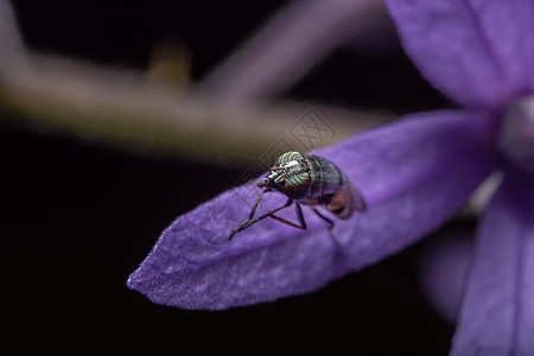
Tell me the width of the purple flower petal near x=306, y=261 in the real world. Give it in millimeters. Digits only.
7

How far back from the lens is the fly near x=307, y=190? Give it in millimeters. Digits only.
63

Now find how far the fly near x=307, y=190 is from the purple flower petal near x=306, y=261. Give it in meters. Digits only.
0.009

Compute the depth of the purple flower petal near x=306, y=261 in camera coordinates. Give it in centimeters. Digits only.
7.1

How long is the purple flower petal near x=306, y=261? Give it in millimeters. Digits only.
22

